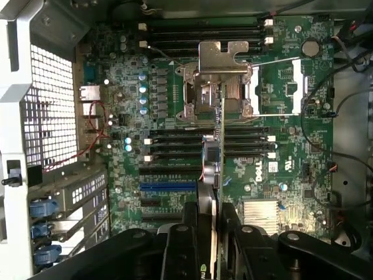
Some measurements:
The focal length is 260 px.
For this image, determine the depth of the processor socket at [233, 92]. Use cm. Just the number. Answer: 31.8
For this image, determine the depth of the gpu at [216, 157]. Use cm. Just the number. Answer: 15.3
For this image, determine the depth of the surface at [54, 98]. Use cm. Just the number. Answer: 24.9
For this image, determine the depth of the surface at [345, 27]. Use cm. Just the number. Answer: 28.7
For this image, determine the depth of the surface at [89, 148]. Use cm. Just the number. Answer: 31.5
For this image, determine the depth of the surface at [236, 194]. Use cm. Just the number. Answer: 32.8
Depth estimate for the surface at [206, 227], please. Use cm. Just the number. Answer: 13.9
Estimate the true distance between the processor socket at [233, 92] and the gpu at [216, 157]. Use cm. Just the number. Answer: 18.2
